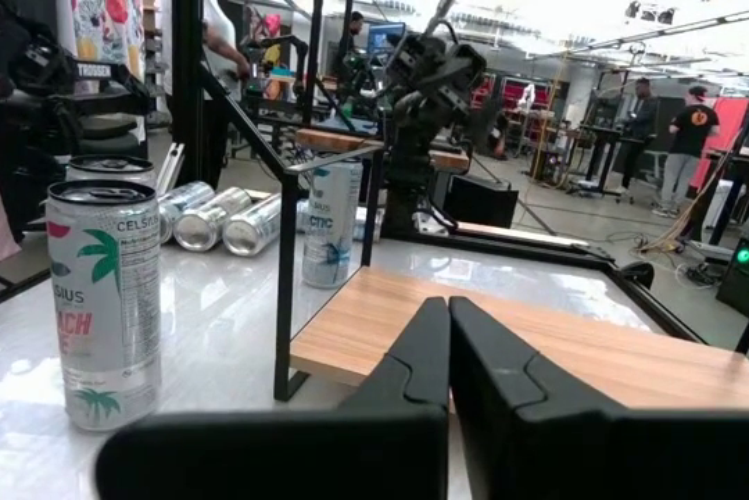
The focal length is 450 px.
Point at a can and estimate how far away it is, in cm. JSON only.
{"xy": [101, 210], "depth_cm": 24.7}
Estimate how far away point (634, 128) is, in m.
4.302
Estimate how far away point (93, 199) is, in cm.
24.9
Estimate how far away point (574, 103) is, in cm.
461.0
